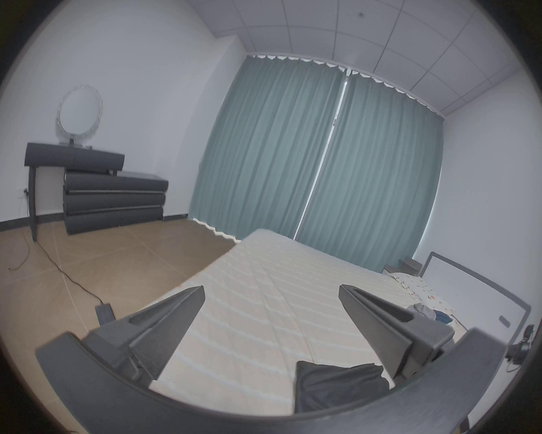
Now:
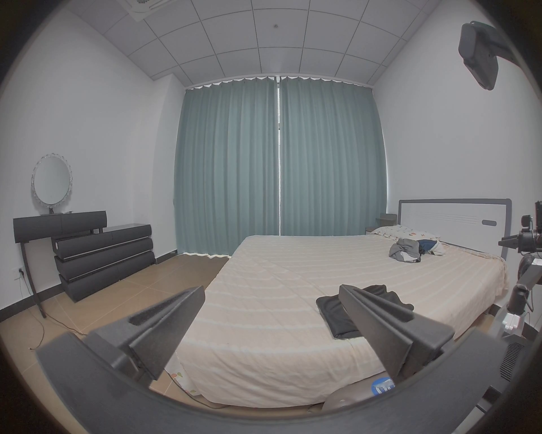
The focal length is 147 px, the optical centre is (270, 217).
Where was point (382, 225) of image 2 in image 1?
[403, 270]
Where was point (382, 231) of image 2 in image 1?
[401, 278]
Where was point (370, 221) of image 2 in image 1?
[392, 260]
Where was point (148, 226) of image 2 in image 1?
[165, 182]
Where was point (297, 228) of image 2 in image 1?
[315, 238]
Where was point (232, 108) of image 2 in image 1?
[290, 87]
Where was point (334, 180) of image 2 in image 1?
[373, 202]
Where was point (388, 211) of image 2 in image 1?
[414, 257]
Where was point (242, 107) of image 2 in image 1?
[301, 90]
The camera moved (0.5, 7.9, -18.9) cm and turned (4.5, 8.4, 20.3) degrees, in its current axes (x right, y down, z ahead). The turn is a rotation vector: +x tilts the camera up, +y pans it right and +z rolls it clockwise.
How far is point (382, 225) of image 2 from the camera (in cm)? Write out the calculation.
Same point in image 1: (403, 270)
Lens distortion: too large to triangulate
Estimated depth ≈ 192.4 cm
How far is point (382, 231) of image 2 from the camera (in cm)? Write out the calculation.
Same point in image 1: (401, 278)
Lens distortion: too large to triangulate
Estimated depth ≈ 151.0 cm
